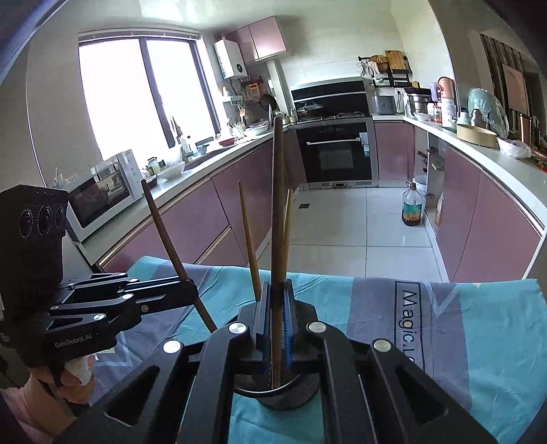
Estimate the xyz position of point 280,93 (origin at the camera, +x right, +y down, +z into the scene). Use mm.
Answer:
(70, -1804, 2195)

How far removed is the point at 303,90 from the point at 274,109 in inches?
17.62

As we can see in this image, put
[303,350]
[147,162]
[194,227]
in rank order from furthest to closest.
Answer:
[147,162], [194,227], [303,350]

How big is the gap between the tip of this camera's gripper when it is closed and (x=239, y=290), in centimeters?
22.5

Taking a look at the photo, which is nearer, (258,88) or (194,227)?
(194,227)

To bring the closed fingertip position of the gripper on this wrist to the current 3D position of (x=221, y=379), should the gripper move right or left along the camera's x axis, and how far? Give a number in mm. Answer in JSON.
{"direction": "left", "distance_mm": 17}

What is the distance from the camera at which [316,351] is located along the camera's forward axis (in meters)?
0.069

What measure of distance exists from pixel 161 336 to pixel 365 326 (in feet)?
1.026

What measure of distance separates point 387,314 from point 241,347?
0.231 m

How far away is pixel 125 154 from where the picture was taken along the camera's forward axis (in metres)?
0.727

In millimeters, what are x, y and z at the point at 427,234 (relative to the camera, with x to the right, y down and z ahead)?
(1153, -21, 1285)

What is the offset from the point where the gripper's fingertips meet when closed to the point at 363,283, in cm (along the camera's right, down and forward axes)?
(12.5, 3.0, 14.7)

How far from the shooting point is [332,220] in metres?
1.771

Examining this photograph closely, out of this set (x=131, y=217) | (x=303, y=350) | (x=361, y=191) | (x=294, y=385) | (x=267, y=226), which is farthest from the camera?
(x=361, y=191)

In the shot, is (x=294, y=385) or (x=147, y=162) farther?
(x=147, y=162)

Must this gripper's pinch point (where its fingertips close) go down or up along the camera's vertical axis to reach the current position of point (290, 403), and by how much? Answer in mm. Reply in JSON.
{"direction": "down", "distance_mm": 130}

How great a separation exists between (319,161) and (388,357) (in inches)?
90.25

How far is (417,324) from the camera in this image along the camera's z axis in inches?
7.98

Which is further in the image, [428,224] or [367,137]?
[367,137]

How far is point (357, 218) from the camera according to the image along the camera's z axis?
1.692 meters

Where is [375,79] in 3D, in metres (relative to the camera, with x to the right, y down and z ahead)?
(1.154, -1.816, 1.697)

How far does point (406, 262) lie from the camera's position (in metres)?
1.167

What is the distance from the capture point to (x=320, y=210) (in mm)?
1958

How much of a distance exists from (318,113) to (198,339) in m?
2.317

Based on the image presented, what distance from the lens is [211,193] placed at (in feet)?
3.450

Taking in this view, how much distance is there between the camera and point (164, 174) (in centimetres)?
100.8

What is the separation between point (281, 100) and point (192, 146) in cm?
145.8
